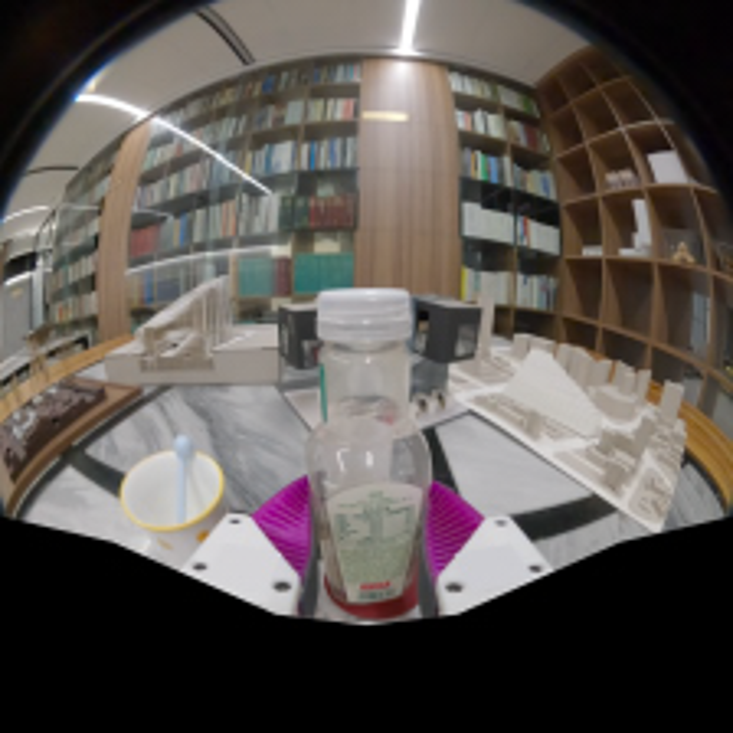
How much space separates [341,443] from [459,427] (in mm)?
405

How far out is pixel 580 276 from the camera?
1886 mm

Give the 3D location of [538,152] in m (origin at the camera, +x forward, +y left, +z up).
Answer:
(1.578, -1.503, 1.872)

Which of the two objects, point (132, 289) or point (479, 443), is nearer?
point (479, 443)

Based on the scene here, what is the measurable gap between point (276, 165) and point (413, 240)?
4.022 ft

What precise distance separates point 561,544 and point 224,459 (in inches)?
17.22

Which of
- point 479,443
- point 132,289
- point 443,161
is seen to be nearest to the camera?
point 479,443

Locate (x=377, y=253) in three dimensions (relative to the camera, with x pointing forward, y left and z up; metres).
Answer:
(1.898, -0.077, 0.784)

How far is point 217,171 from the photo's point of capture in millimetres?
1693

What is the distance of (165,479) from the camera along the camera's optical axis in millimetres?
193

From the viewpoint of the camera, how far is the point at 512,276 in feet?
6.341

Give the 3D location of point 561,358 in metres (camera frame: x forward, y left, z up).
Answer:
(0.669, -0.546, 0.021)

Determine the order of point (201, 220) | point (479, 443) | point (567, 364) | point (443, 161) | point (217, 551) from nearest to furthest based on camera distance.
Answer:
point (217, 551), point (479, 443), point (567, 364), point (443, 161), point (201, 220)

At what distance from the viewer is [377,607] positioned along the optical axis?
0.136m

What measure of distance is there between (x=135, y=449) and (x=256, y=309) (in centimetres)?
200.4

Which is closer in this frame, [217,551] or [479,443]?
[217,551]

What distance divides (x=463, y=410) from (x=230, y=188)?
7.623 ft

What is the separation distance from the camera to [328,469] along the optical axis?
0.358ft

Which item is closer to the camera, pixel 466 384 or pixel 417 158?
pixel 466 384

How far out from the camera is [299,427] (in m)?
0.457

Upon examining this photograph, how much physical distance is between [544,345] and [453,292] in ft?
4.151

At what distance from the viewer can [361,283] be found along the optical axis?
1.959 metres

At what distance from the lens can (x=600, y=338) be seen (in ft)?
4.920
